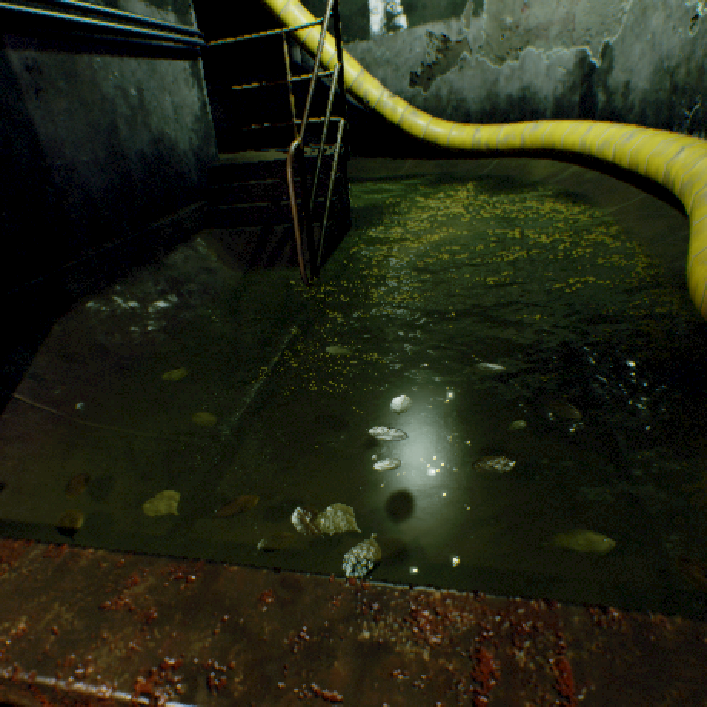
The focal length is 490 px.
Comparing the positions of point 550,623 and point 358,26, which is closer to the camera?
point 550,623

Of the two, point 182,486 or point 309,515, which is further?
point 182,486

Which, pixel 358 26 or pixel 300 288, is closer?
pixel 300 288

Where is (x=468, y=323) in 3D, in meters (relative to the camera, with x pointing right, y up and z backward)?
(0.78, 0.19, -3.49)

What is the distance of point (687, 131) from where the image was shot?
495 centimetres

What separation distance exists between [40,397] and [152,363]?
643 millimetres

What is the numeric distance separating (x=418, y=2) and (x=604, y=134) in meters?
4.30

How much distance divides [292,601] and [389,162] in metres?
9.28

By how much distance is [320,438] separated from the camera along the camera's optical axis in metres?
2.39

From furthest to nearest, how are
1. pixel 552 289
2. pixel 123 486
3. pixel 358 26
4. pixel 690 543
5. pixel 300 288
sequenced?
pixel 358 26 > pixel 300 288 > pixel 552 289 > pixel 123 486 > pixel 690 543

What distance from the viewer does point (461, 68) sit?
8.31m

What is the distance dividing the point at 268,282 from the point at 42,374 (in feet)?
6.59

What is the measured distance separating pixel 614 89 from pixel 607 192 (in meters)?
1.71

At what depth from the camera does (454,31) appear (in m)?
8.16

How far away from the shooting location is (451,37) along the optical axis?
8222 mm

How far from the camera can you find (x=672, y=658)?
64 centimetres

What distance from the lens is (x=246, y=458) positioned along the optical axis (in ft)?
7.50

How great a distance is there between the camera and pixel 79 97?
3354mm

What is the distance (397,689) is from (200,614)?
322mm

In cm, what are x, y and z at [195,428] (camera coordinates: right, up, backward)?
(-77, -37, -232)

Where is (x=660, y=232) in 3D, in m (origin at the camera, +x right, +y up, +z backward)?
(2.35, 0.91, -4.04)

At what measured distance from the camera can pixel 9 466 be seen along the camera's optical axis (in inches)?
77.4

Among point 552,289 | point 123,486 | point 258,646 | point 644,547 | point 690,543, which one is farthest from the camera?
point 552,289
